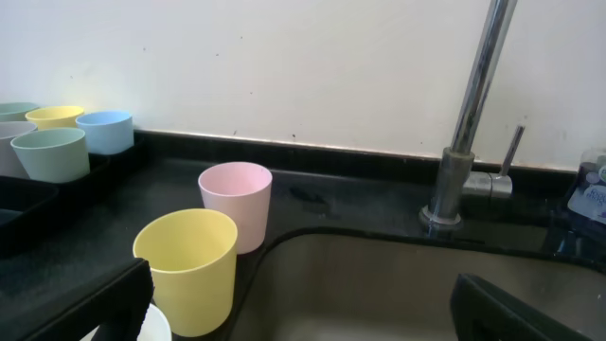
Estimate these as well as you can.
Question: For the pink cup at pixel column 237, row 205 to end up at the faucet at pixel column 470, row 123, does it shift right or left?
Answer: Right

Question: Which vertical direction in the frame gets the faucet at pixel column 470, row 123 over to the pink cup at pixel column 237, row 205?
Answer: Down

